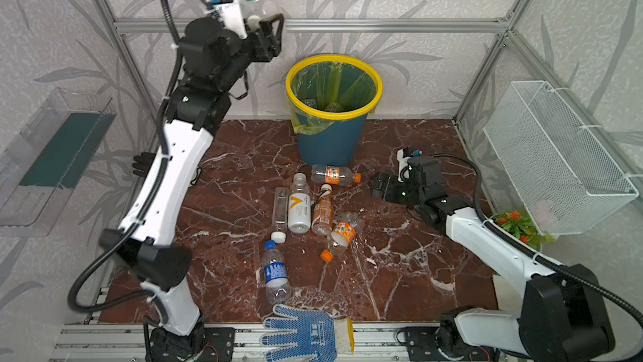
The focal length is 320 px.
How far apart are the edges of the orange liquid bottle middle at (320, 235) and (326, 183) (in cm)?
17.2
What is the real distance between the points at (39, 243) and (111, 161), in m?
0.325
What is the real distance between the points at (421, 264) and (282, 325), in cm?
41.1
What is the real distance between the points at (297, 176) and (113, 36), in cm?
71.5
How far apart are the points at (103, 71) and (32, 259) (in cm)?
54.3
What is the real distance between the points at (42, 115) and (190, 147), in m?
0.488
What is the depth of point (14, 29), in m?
0.651
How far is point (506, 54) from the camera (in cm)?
102.3
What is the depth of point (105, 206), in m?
0.950
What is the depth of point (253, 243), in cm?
91.9
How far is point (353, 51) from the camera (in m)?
1.077
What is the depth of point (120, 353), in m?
0.756
